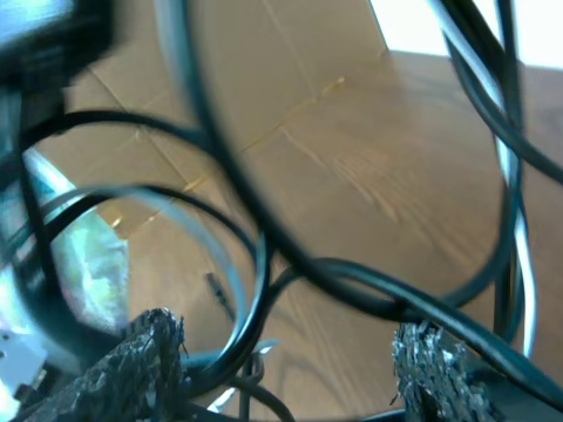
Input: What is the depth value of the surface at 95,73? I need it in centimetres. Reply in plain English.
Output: In camera coordinates, the surface at 95,73 has a depth of 77.8 cm.
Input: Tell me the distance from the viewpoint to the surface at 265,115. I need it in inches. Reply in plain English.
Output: The distance from the camera to the surface at 265,115 is 36.8 in.
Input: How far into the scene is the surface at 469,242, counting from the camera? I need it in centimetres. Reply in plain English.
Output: From the viewpoint of this photo, the surface at 469,242 is 43.3 cm away.
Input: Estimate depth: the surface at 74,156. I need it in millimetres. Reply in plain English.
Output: The range from the camera to the surface at 74,156 is 834 mm.
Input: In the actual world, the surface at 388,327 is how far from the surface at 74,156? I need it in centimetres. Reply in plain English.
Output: distance from the surface at 388,327 to the surface at 74,156 is roughly 75.5 cm
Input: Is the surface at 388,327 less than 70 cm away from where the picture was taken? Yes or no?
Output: yes
